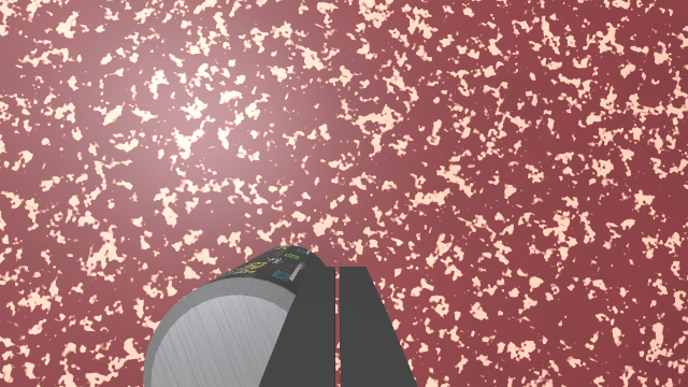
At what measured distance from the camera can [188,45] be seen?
24.3 centimetres

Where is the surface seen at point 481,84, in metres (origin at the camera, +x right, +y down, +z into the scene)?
(0.091, -0.072, 0.248)

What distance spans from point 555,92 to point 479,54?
0.185 feet

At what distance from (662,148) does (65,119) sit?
0.388 metres

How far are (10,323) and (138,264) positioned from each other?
8.3 cm

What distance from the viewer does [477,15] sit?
0.251 meters

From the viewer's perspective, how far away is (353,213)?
24.0cm

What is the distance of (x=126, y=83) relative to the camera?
0.240m

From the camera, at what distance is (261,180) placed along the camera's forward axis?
23.9 cm

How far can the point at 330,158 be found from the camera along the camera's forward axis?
24.2cm

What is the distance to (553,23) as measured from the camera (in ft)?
0.830

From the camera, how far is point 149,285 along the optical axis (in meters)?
0.233

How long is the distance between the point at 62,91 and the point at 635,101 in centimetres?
37.4

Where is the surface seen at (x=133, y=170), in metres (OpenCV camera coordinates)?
(-0.132, -0.015, 0.237)

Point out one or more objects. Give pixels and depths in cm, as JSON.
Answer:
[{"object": "can", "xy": [228, 324], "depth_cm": 10.3}]
